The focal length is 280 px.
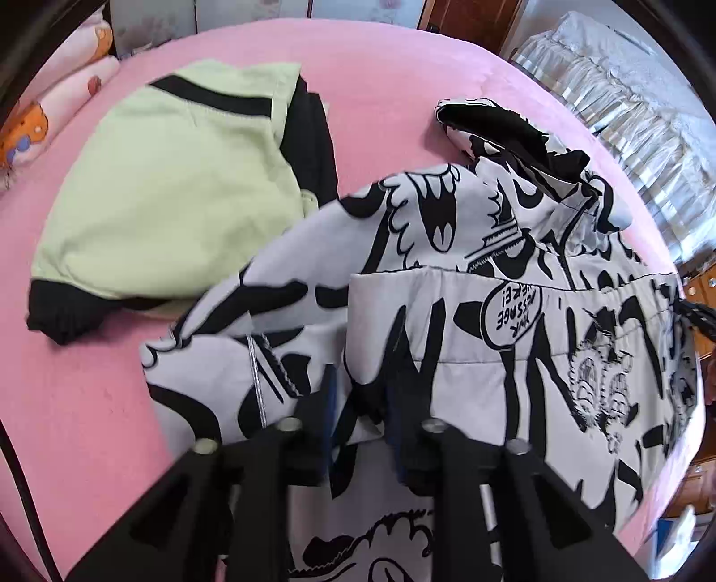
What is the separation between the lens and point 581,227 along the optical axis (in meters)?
0.22

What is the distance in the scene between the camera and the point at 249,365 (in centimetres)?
12.8

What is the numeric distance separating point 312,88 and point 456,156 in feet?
0.76

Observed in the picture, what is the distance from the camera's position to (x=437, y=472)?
0.201 ft

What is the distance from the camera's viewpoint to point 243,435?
11.4cm

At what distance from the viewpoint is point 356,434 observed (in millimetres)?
128

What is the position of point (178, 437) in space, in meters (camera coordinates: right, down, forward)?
(-0.088, 0.067, 0.104)

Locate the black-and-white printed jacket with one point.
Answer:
(470, 278)

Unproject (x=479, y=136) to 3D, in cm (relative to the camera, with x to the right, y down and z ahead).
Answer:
(14.0, -19.0, 24.8)

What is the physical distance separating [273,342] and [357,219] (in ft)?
0.28

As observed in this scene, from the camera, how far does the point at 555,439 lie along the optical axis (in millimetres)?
139

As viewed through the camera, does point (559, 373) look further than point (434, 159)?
No

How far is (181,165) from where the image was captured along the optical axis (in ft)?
0.56

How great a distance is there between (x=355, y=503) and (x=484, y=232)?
20.9cm

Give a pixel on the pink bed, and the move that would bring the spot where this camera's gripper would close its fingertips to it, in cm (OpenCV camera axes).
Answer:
(394,81), offset (6.4, -41.3, 22.2)

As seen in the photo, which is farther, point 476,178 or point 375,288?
point 476,178

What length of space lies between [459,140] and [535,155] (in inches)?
4.53

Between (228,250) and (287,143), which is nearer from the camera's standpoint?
(228,250)

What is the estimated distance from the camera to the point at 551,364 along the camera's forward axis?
0.17 meters
